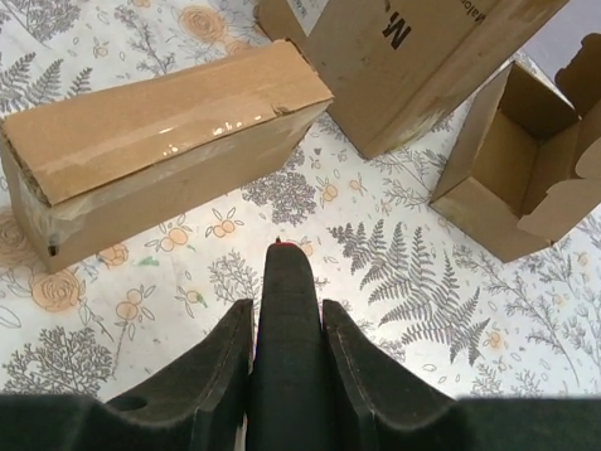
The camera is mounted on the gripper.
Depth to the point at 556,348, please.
430 millimeters.
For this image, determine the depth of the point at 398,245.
407 millimeters.
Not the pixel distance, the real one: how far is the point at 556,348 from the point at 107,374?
369 millimeters.
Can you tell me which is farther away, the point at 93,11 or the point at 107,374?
The point at 93,11.
